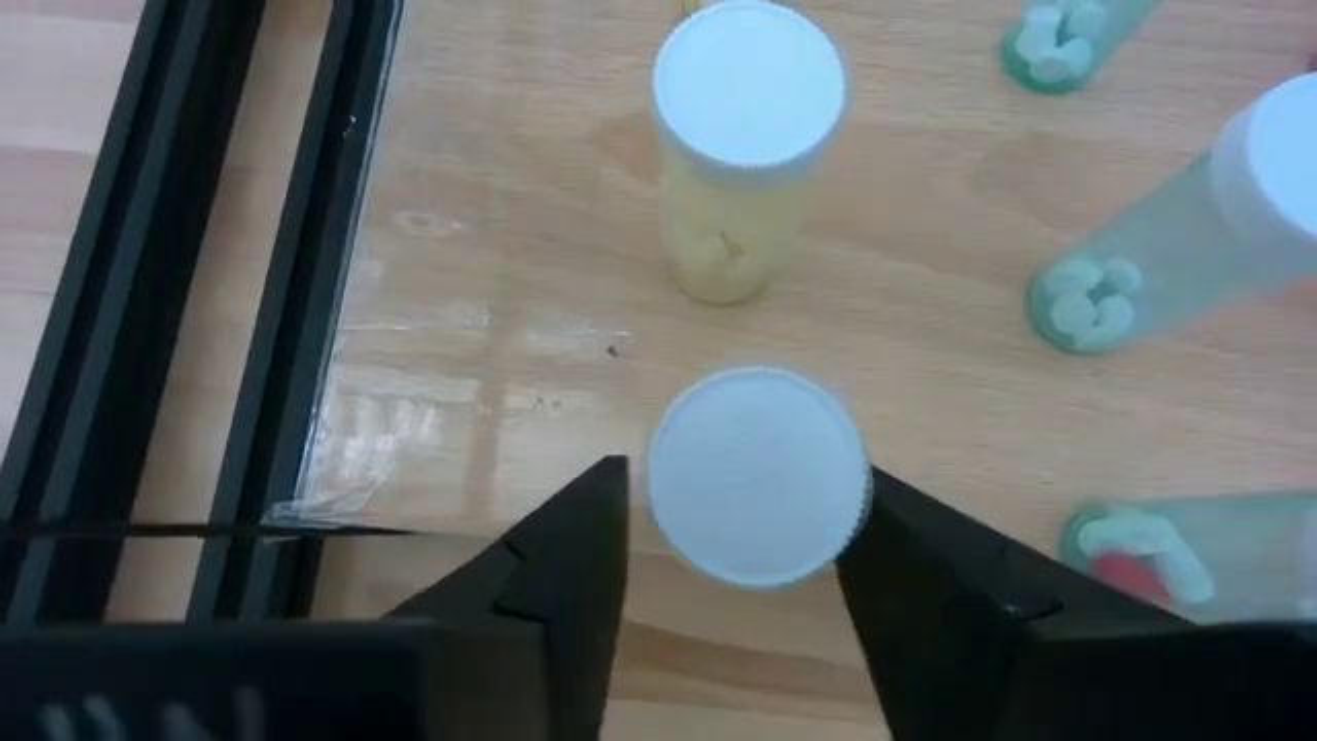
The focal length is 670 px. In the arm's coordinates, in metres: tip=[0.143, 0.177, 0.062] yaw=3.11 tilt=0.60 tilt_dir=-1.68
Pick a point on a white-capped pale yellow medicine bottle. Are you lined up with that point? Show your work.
White-capped pale yellow medicine bottle: pixel (756, 478)
Going straight down, the gripper lands at: (725, 493)
Error right in the image ≈ 0.000 m
Error up in the image ≈ -0.001 m
Image right, in the arm's axes = (cos(yaw), sin(yaw)) = (cos(3.11), sin(3.11)) = (-1.000, 0.032)
Image up, in the arm's axes = (-sin(yaw), cos(yaw)) = (-0.032, -1.000)
Move = error right * image right + error up * image up = 0.000 * (-1.000, 0.032) + (-0.001) * (-0.032, -1.000) = (0.000, 0.001) m
Goal = tip + move = (0.143, 0.177) + (0.000, 0.001) = (0.143, 0.178) m
Distance to move = sqrt(0.000^2 + 0.001^2) = 0.001 m
Lined up (within 0.02 m)? 0.001 < 0.02, so yes
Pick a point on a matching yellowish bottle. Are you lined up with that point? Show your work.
Matching yellowish bottle: pixel (745, 143)
Going straight down, the gripper lands at: (725, 493)
Error right in the image ≈ 0.000 m
Error up in the image ≈ 0.043 m
Image right, in the arm's axes = (cos(yaw), sin(yaw)) = (cos(3.11), sin(3.11)) = (-1.000, 0.032)
Image up, in the arm's axes = (-sin(yaw), cos(yaw)) = (-0.032, -1.000)
Move = error right * image right + error up * image up = 0.000 * (-1.000, 0.032) + 0.043 * (-0.032, -1.000) = (-0.001, -0.043) m
Goal = tip + move = (0.143, 0.177) + (-0.001, -0.043) = (0.142, 0.134) m
Distance to move = sqrt((-0.001)^2 + (-0.043)^2) = 0.043 m
Lined up (within 0.02 m)? 0.043 >= 0.02, so no
